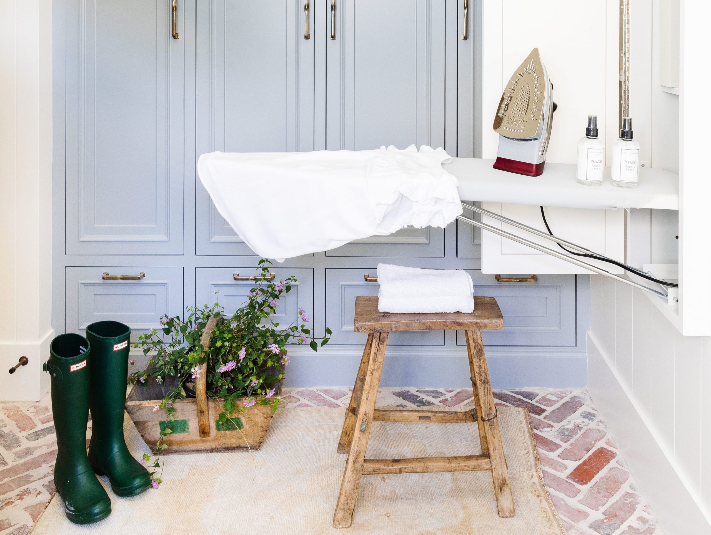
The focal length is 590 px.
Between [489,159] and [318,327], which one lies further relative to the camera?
[318,327]

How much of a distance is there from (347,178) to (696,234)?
2.73ft

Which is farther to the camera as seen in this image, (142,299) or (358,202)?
(142,299)

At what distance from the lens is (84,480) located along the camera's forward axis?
1746 millimetres

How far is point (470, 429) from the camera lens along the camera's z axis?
7.38 ft

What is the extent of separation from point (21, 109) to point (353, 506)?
2047 millimetres

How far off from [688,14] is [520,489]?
54.7 inches

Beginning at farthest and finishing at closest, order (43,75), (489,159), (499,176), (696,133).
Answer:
1. (43,75)
2. (489,159)
3. (499,176)
4. (696,133)

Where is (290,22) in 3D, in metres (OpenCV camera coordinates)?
(-0.27, -1.03, 2.48)

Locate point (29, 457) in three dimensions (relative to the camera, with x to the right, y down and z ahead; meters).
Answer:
(-1.14, 0.66, 2.05)

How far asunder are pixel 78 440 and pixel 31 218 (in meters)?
1.15

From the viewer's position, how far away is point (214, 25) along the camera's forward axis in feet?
8.17

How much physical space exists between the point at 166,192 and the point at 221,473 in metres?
1.24

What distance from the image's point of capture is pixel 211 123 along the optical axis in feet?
8.29

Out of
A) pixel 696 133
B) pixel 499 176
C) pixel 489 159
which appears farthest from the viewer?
pixel 489 159

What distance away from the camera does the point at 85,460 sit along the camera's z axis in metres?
1.78

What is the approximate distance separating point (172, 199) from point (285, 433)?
1119mm

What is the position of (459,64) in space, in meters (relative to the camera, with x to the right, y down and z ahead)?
(0.44, -0.85, 2.47)

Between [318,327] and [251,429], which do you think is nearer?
[251,429]

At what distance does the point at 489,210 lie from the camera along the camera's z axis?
2.05 metres

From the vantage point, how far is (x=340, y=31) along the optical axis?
2488mm

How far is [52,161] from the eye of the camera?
2543 millimetres

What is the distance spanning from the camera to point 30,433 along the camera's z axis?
2221 millimetres
